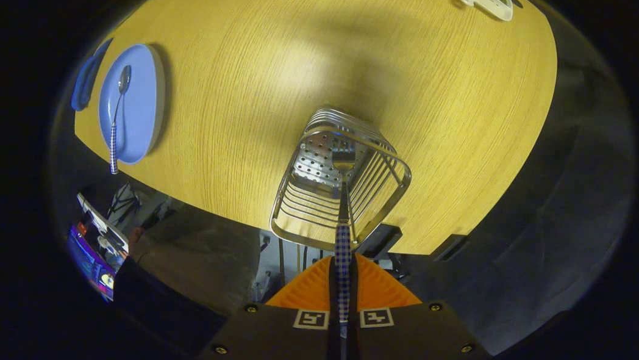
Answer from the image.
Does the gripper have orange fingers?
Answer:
Yes, it does.
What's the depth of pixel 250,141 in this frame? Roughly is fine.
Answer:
approximately 219 millimeters
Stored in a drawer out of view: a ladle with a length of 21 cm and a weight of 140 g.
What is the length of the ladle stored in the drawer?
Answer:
21 cm
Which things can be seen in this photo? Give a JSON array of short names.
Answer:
["table", "blue plate", "spoon", "fork", "metal wire basket", "orange gripper fingers", "black and white square markers", "lit screen"]
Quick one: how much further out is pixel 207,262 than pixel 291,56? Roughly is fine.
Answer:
approximately 201 millimeters
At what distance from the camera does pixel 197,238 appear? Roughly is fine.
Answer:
approximately 412 millimeters
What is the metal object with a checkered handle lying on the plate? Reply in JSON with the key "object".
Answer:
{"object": "spoon"}
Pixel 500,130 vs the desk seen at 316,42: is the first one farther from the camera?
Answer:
yes
